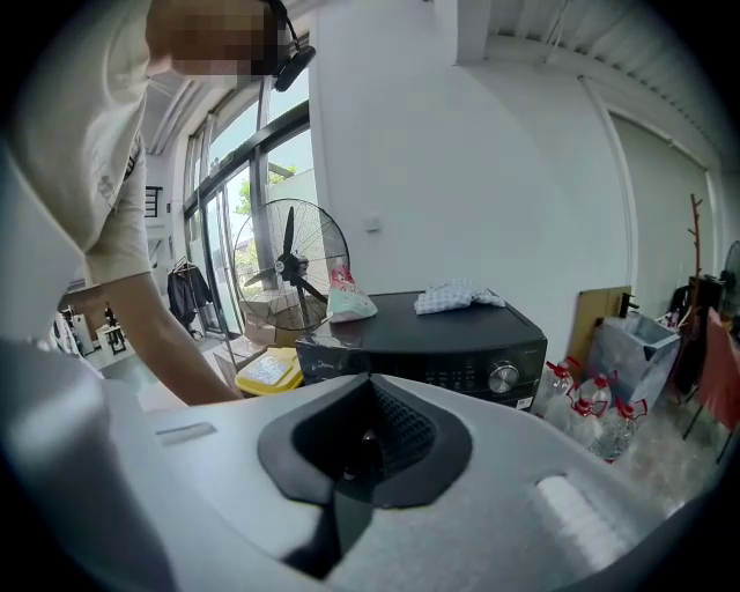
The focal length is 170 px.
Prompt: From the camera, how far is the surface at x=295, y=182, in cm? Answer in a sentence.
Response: Measured from the camera, the surface at x=295, y=182 is 143.7 cm away.

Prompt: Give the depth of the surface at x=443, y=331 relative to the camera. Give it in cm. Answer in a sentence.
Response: In camera coordinates, the surface at x=443, y=331 has a depth of 37.2 cm.

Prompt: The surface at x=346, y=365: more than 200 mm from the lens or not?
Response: Yes

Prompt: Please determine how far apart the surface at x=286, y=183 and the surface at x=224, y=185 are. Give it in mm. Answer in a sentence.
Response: The Euclidean distance from the surface at x=286, y=183 to the surface at x=224, y=185 measures 1239 mm.

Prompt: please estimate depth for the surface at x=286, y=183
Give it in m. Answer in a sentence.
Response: The surface at x=286, y=183 is at a depth of 1.477 m.

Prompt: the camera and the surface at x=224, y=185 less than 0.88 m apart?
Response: No

